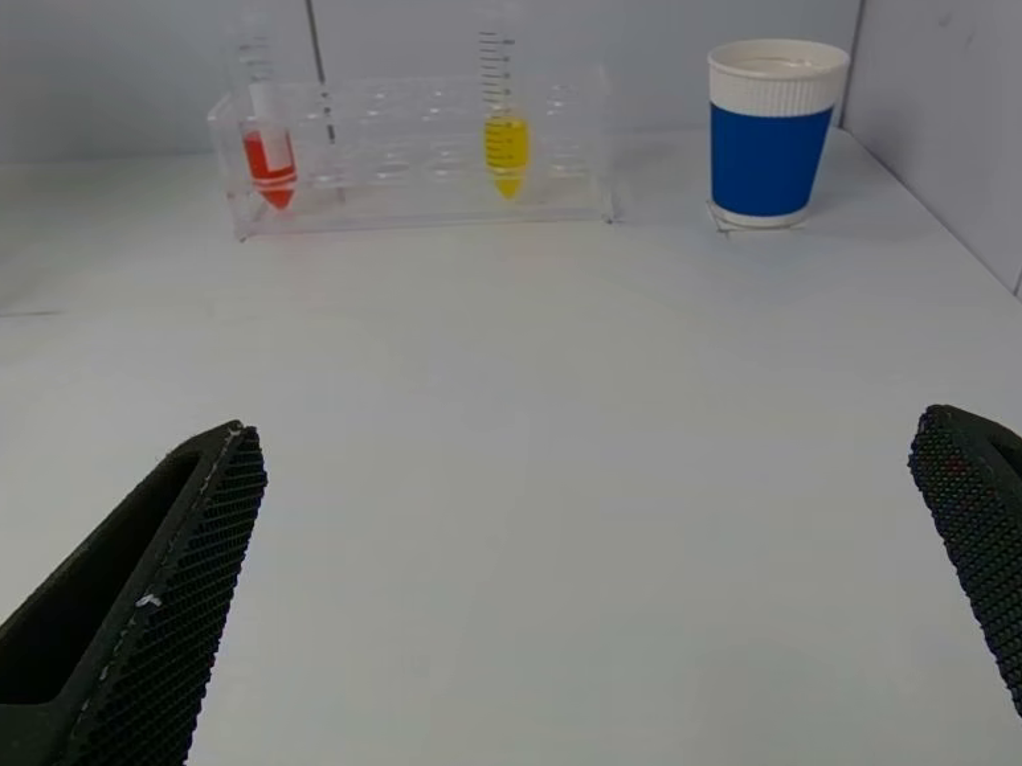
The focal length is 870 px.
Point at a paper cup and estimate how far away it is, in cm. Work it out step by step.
Location: (776, 77)
Opposite edges: (711, 132), (826, 132)
Apparent span = 826 - 711 = 115 px
Real span: about 6.3 cm
Depth = focal length * real span / apparent span = 870 * 6.3 / 115 = 47.7 cm
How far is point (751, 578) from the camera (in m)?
0.292
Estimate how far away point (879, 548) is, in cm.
30.1
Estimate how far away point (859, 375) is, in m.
0.389
